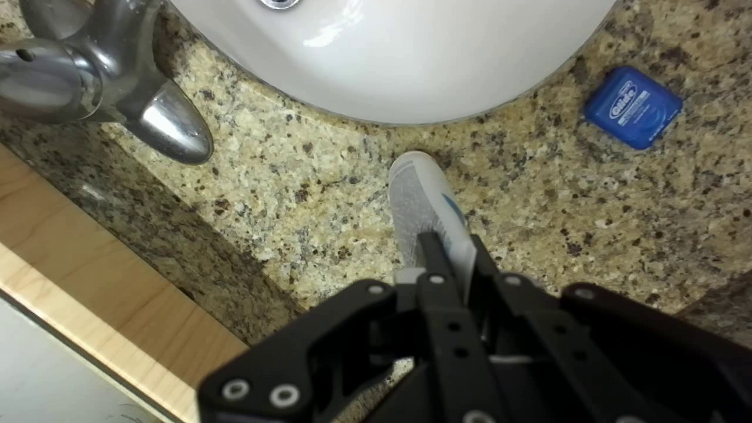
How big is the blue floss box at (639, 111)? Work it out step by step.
Actual size ≈ 4.9 cm
Edges: (601, 86), (664, 128)
Size in the image = √((664 − 601)² + (128 − 86)²) = 76 px
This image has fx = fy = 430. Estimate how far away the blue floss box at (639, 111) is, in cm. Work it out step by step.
Depth = focal length × actual size / size in the image = 430 × 4.9 / 76 = 27.7 cm
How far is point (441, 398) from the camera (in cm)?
7.4
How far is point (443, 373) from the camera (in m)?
0.081
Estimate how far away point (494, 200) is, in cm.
33.6
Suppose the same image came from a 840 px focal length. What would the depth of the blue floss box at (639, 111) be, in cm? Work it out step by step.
Depth = focal length × actual size / size in the image = 840 × 4.9 / 76 = 54.2 cm
